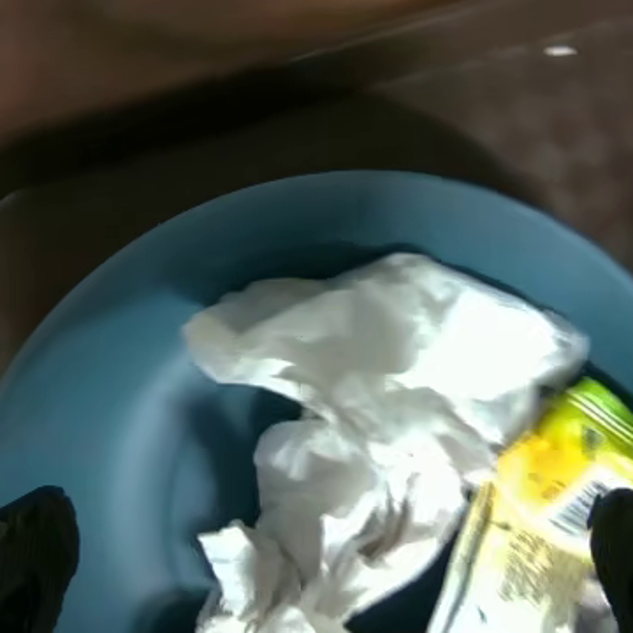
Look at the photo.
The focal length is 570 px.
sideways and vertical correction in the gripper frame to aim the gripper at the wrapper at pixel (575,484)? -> Right 0.069m; down 0.041m
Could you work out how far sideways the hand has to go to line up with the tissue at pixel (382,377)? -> Right 0.014m
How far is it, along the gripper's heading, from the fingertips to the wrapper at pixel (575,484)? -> About 0.053m
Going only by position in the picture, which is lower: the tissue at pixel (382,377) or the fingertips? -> The fingertips
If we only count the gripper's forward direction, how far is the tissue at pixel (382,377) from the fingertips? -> About 0.056m
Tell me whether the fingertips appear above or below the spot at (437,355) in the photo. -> Below
